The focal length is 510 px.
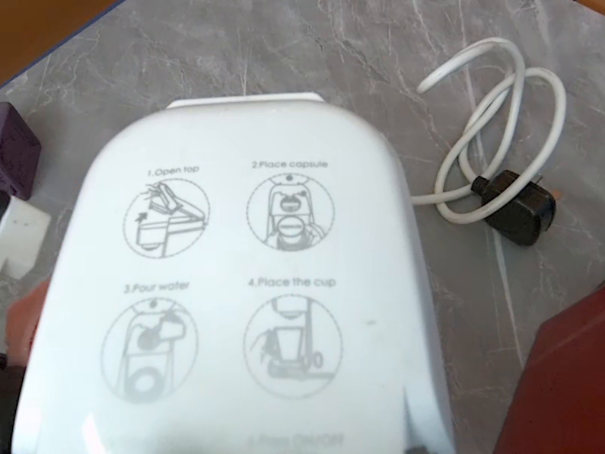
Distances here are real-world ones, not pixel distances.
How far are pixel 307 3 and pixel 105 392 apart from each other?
0.475m

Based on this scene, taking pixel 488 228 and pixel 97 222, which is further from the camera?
pixel 488 228

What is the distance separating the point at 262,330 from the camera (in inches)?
4.23

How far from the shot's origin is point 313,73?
47.0cm

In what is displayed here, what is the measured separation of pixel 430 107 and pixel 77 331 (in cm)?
39.1

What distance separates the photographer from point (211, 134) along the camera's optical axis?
13.3cm

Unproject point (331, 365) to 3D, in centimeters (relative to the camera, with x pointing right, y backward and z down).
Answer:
(0.5, -10.4, 2.6)

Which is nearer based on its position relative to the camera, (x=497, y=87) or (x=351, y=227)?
(x=351, y=227)

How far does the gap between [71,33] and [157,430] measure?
1.803 ft

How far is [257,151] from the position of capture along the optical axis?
13.0cm

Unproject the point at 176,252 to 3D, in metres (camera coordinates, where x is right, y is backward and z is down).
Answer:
(-0.030, -0.117, 0.005)

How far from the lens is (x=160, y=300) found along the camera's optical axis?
0.112 m

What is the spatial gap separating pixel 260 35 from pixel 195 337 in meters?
0.434

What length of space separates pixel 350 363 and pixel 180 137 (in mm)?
69

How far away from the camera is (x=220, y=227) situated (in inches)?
4.71

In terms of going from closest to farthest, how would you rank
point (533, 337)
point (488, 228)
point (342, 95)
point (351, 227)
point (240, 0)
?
point (351, 227) < point (533, 337) < point (488, 228) < point (342, 95) < point (240, 0)

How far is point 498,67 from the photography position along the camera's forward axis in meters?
0.465

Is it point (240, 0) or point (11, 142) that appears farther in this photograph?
point (240, 0)

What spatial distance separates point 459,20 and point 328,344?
1.513 feet

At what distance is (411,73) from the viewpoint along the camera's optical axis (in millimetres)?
466

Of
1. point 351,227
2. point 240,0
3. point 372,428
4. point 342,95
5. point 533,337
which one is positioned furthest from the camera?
point 240,0

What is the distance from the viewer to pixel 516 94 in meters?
0.416

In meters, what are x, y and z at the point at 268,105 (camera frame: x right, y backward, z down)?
(-0.010, -0.138, -0.031)
